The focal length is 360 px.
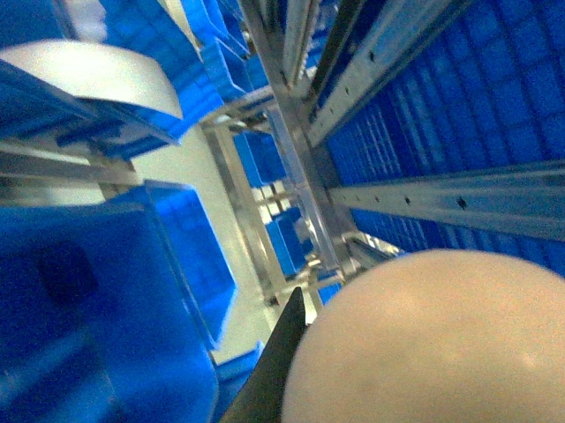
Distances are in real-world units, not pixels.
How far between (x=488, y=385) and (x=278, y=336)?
0.051 meters

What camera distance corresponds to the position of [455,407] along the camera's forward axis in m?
0.063

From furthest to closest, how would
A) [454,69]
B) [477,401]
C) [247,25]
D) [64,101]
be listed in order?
[247,25], [64,101], [454,69], [477,401]

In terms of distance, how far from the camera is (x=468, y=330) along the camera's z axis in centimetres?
7.0

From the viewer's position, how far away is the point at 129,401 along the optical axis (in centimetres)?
56.3

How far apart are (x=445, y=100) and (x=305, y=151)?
0.593m

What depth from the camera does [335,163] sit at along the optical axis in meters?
0.859

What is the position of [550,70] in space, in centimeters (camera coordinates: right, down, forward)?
(15.2, -8.7, 20.4)

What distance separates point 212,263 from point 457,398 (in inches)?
37.47

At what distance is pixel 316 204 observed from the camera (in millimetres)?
874

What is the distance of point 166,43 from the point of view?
2.065 ft

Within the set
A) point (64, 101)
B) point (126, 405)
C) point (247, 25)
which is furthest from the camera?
point (247, 25)

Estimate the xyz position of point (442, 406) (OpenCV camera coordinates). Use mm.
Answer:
(28, 34, 63)

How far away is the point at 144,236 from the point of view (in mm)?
559

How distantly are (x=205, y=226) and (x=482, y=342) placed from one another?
0.953 metres

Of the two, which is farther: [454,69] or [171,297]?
[171,297]

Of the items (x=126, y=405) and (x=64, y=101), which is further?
(x=126, y=405)

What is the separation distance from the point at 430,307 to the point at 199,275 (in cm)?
92.2

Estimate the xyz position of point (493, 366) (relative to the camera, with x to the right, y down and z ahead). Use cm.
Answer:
(3.8, 2.8, 6.6)

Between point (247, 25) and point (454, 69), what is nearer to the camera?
point (454, 69)

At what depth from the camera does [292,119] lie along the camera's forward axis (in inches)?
35.15

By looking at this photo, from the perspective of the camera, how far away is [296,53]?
72.6 cm

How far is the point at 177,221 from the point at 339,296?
0.901 m
